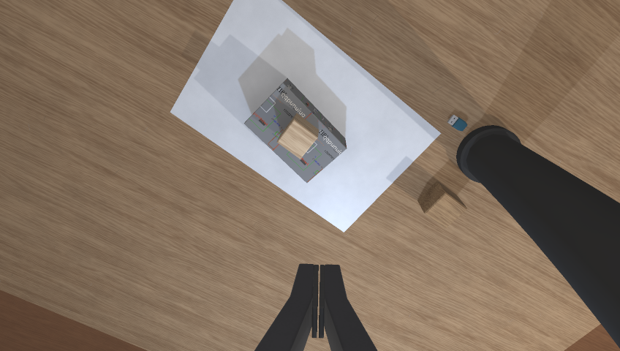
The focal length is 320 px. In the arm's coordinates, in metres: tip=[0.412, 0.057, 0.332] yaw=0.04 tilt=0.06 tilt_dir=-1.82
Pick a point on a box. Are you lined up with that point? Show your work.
Box: pixel (279, 119)
Going straight down, the gripper lands at: (327, 106)
Gap right in the image ≈ -0.066 m
Gap up in the image ≈ -0.009 m
Image right, in the arm's axes = (cos(yaw), sin(yaw)) = (cos(0.04), sin(0.04)) = (0.999, 0.040)
Image up, in the arm's axes = (-sin(yaw), cos(yaw)) = (-0.040, 0.999)
Move = gap right × image right + gap up × image up = -0.066 × (0.999, 0.040) + (-0.009) × (-0.040, 0.999) = (-0.066, -0.012) m
New position = tip + move = (0.412, 0.057) + (-0.066, -0.012) = (0.346, 0.045) m
Length of the move = √((-0.066)² + (-0.012)²) = 0.067 m
Lined up (within 0.02 m)? 0.067 ≥ 0.02, so no
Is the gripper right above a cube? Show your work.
Cube: pixel (298, 136)
Going straight down, the gripper lands at: (327, 106)
Gap right in the image ≈ -0.037 m
Gap up in the image ≈ -0.022 m
Image right, in the arm's axes = (cos(yaw), sin(yaw)) = (cos(0.04), sin(0.04)) = (0.999, 0.040)
Image up, in the arm's axes = (-sin(yaw), cos(yaw)) = (-0.040, 0.999)
Move = gap right × image right + gap up × image up = -0.037 × (0.999, 0.040) + (-0.022) × (-0.040, 0.999) = (-0.036, -0.023) m
New position = tip + move = (0.412, 0.057) + (-0.036, -0.023) = (0.376, 0.034) m
Length of the move = √((-0.036)² + (-0.023)²) = 0.043 m
Lined up (within 0.02 m)? 0.043 ≥ 0.02, so no
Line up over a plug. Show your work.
Plug: pixel (457, 123)
Going straight down, the gripper lands at: (327, 106)
Gap right in the image ≈ 0.194 m
Gap up in the image ≈ -0.021 m
Image right, in the arm's axes = (cos(yaw), sin(yaw)) = (cos(0.04), sin(0.04)) = (0.999, 0.040)
Image up, in the arm's axes = (-sin(yaw), cos(yaw)) = (-0.040, 0.999)
Move = gap right × image right + gap up × image up = 0.194 × (0.999, 0.040) + (-0.021) × (-0.040, 0.999) = (0.195, -0.013) m
New position = tip + move = (0.412, 0.057) + (0.195, -0.013) = (0.607, 0.044) m
Length of the move = √(0.195² + (-0.013)²) = 0.195 m
Already lined up (within 0.02 m)? 0.195 ≥ 0.02, so no
